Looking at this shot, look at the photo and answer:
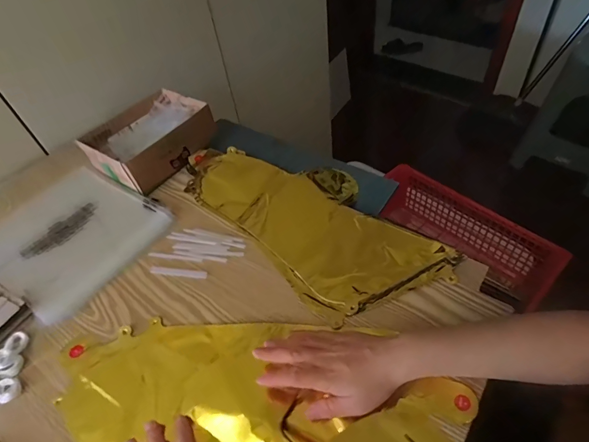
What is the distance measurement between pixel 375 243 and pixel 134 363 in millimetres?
331

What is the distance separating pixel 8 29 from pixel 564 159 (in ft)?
6.28

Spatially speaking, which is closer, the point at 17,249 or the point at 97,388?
the point at 97,388

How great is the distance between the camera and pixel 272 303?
1.534ft

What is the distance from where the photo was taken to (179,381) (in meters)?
0.42

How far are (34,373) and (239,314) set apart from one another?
23.7 cm

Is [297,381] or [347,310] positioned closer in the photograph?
[297,381]

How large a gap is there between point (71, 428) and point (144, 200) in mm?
324

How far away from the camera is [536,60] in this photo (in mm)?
1806

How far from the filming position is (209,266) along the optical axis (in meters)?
0.52

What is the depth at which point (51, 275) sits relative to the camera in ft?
1.73

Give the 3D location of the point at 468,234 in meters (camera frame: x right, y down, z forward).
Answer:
(0.462, 0.035, 0.950)

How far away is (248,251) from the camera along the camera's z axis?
524 mm

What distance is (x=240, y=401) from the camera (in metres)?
0.40

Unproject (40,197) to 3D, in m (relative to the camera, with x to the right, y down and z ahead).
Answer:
(-0.417, -0.038, 0.641)

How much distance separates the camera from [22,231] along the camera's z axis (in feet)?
1.94

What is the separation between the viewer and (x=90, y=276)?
0.52 m

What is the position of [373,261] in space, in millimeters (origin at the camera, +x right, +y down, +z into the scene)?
(107, 54, 489)

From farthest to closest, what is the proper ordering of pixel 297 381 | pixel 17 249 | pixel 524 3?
pixel 524 3 → pixel 17 249 → pixel 297 381

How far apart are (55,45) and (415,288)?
69.0 cm

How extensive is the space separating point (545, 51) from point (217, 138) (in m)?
1.78

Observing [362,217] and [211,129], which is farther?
[211,129]

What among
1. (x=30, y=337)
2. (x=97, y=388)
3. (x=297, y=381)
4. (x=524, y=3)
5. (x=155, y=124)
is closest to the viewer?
(x=297, y=381)
